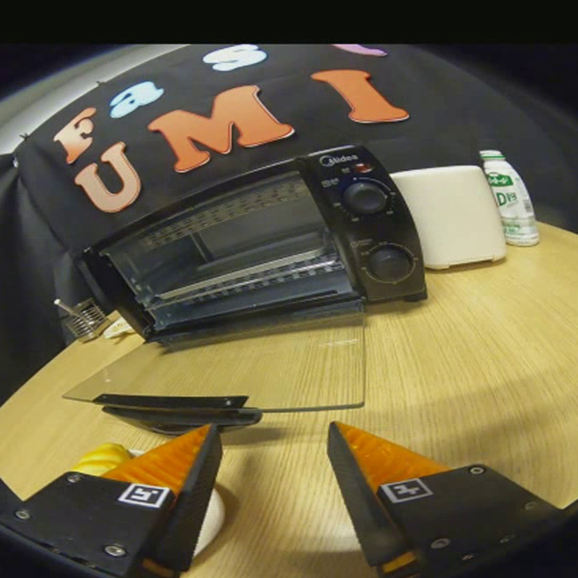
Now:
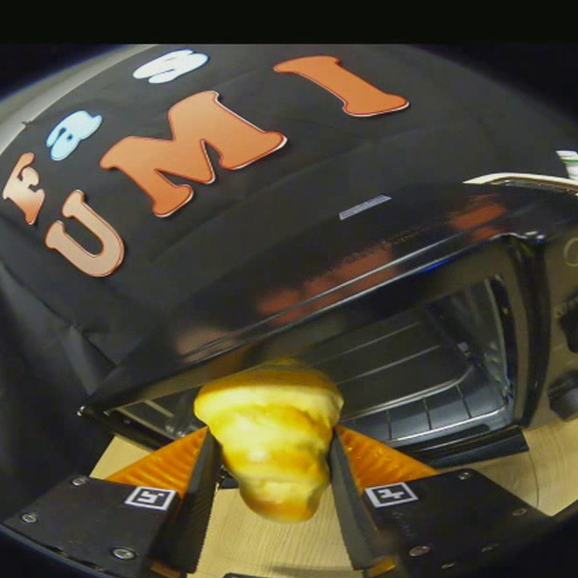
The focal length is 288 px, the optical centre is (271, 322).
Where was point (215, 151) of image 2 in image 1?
[237, 131]
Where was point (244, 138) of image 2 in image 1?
[263, 126]
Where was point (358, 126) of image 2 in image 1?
[356, 129]
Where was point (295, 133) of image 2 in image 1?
[302, 127]
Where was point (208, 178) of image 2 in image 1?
[225, 150]
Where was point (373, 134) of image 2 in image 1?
[365, 137]
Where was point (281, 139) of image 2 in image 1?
[290, 130]
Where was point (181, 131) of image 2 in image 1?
[218, 112]
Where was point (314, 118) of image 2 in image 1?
[322, 118]
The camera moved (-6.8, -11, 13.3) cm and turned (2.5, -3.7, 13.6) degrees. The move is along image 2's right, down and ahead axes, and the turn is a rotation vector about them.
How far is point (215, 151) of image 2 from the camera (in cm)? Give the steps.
In image 1: (237, 131)
Lens distortion: too large to triangulate
Estimated depth ≈ 48.0 cm
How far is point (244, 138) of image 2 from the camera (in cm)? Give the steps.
In image 1: (263, 126)
Lens distortion: too large to triangulate
Estimated depth ≈ 45.6 cm
